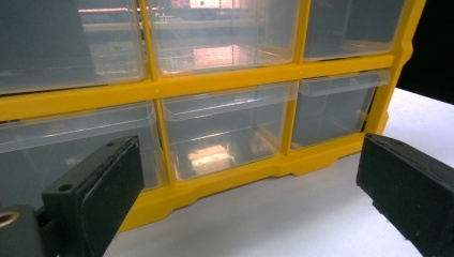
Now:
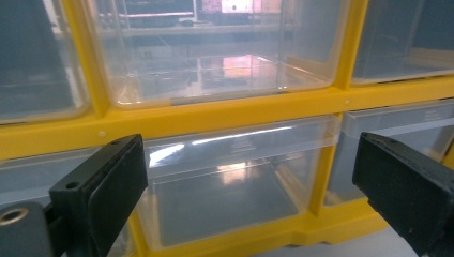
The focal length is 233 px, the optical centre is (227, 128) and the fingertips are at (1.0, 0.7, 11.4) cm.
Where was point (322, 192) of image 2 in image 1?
[289, 138]
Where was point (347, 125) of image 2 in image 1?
[302, 88]
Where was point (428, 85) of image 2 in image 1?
[352, 62]
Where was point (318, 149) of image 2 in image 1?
[285, 103]
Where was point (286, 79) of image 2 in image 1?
[261, 59]
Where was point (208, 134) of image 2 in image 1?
[216, 92]
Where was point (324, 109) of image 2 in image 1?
[287, 77]
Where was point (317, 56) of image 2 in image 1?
[281, 44]
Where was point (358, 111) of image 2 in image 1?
[308, 79]
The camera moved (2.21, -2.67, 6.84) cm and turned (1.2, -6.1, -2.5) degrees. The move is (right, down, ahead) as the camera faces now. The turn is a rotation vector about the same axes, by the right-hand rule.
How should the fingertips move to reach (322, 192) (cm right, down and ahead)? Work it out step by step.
Same point in image 1: (289, 138)
Lens distortion: small
Without the rotation = (289, 138) rotated by (-1.2, 6.1, 2.5) degrees = (316, 147)
Parallax in y = 147 − 192 = -45 px
Pixels from centre = 147 − 128 = 19 px
Depth = (focal length × move down − pixels from centre × move ahead) / parallax = (233 × (-2.67) − 19 × 6.84) / (-45) = (-622.11 − 129.96) / (-45) = -752.07 / (-45) = 16.7 cm
Right of the camera = (x − centre x) × depth / focal length = (322 − 227) × 16.7 / 233 = 6.8 cm
Down from the camera = (y − centre y) × depth / focal length = (192 − 128) × 16.7 / 233 = 4.6 cm
Offset = (right, down, depth) − fingertips = (6.8, 4.6, 16.7) − (1.0, 0.7, 11.4) = (5.8, 3.9, 5.3) cm
Between the fingers? no
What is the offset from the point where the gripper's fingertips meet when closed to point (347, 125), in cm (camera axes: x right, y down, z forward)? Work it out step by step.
Same point in image 1: (302, 88)
Lens distortion: small
Without the rotation = (302, 88) rotated by (-1.2, 6.1, 2.5) degrees = (332, 95)
Parallax in y = 95 − 125 = -30 px
Pixels from centre = 95 − 128 = -33 px
Depth = (focal length × move down − pixels from centre × move ahead) / parallax = (233 × (-2.67) − (-33) × 6.84) / (-30) = (-622.11 − (-225.72)) / (-30) = -396.39 / (-30) = 13.2 cm
Right of the camera = (x − centre x) × depth / focal length = (347 − 227) × 13.2 / 233 = 6.8 cm
Down from the camera = (y − centre y) × depth / focal length = (125 − 128) × 13.2 / 233 = -0.2 cm
Offset = (right, down, depth) − fingertips = (6.8, -0.2, 13.2) − (1.0, 0.7, 11.4) = (5.8, -0.9, 1.8) cm
Between the fingers? no
